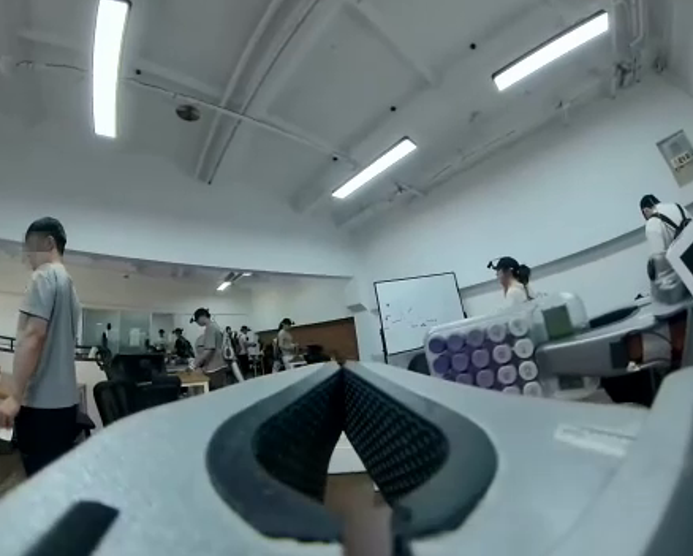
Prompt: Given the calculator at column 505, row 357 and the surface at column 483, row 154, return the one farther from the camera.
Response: surface at column 483, row 154

